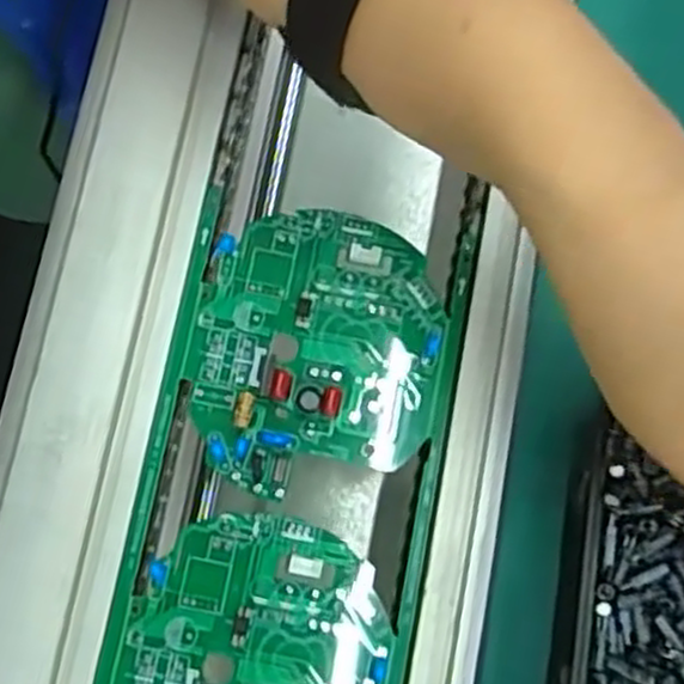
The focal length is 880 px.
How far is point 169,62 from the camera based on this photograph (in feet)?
1.02

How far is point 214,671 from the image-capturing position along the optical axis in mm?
276

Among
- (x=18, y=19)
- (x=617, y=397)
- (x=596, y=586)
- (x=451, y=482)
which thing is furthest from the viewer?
(x=18, y=19)

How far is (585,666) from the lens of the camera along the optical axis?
254mm

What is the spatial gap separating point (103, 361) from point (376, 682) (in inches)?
5.27

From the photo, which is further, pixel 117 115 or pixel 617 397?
pixel 117 115

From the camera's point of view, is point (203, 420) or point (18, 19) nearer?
point (203, 420)

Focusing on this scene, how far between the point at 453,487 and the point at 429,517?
0.041 ft

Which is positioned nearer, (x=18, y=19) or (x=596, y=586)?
(x=596, y=586)

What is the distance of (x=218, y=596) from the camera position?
0.920ft

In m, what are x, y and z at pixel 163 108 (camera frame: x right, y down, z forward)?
(-0.062, -0.081, 0.306)

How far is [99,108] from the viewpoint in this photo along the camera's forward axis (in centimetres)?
30.3

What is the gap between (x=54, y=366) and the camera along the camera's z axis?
0.28 m

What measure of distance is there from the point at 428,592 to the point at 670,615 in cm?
7.1

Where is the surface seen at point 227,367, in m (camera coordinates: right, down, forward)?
(-0.039, 0.009, 0.296)

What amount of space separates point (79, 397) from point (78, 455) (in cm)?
1.9

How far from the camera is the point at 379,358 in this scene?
0.977ft

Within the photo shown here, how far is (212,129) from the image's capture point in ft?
1.00

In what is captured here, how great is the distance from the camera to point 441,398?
0.971ft

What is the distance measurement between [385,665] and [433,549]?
0.04 meters

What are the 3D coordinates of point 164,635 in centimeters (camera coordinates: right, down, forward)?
(-5.7, 9.4, 27.7)

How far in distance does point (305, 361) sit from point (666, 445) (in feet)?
0.43

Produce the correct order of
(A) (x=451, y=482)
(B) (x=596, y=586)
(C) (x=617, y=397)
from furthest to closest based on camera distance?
(A) (x=451, y=482)
(B) (x=596, y=586)
(C) (x=617, y=397)
